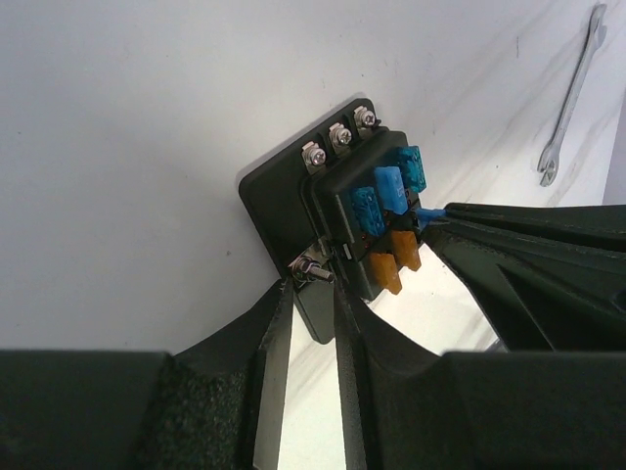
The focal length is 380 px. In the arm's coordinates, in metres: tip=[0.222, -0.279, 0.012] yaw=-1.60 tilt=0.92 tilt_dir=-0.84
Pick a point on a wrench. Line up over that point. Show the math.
Wrench: at (549, 162)
Spot straight below the gripper: (298, 282)
Error right in the image ~ 0.280 m
Error up in the image ~ 0.026 m
Image right, in the arm's axes = (cos(yaw), sin(yaw)) = (cos(-1.60), sin(-1.60)) = (-0.029, -1.000)
Image up, in the arm's axes = (-sin(yaw), cos(yaw)) = (1.000, -0.029)
Move = error right * image right + error up * image up = 0.280 * (-0.029, -1.000) + 0.026 * (1.000, -0.029) = (0.018, -0.281) m
Target = tip + move = (0.222, -0.279) + (0.018, -0.281) = (0.240, -0.560) m
Length of the move = sqrt(0.018**2 + (-0.281)**2) = 0.282 m
Lined up already (within 0.02 m)? 0.282 >= 0.02, so no
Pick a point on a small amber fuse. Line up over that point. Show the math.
Small amber fuse: at (383, 261)
Spot straight below the gripper: (298, 282)
Error right in the image ~ 0.021 m
Error up in the image ~ 0.010 m
Image right, in the arm's axes = (cos(yaw), sin(yaw)) = (cos(-1.60), sin(-1.60)) = (-0.029, -1.000)
Image up, in the arm's axes = (-sin(yaw), cos(yaw)) = (1.000, -0.029)
Move = error right * image right + error up * image up = 0.021 * (-0.029, -1.000) + 0.010 * (1.000, -0.029) = (0.009, -0.021) m
Target = tip + move = (0.222, -0.279) + (0.009, -0.021) = (0.231, -0.300) m
Length of the move = sqrt(0.009**2 + (-0.021)**2) = 0.023 m
Lined up already (within 0.02 m)? 0.023 >= 0.02, so no
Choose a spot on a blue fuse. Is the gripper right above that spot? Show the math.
Blue fuse: at (389, 185)
Spot straight below the gripper: (298, 282)
Error right in the image ~ 0.022 m
Error up in the image ~ 0.038 m
Image right, in the arm's axes = (cos(yaw), sin(yaw)) = (cos(-1.60), sin(-1.60)) = (-0.029, -1.000)
Image up, in the arm's axes = (-sin(yaw), cos(yaw)) = (1.000, -0.029)
Move = error right * image right + error up * image up = 0.022 * (-0.029, -1.000) + 0.038 * (1.000, -0.029) = (0.037, -0.023) m
Target = tip + move = (0.222, -0.279) + (0.037, -0.023) = (0.259, -0.302) m
Length of the move = sqrt(0.037**2 + (-0.023)**2) = 0.044 m
Lined up (within 0.02 m)? 0.044 >= 0.02, so no
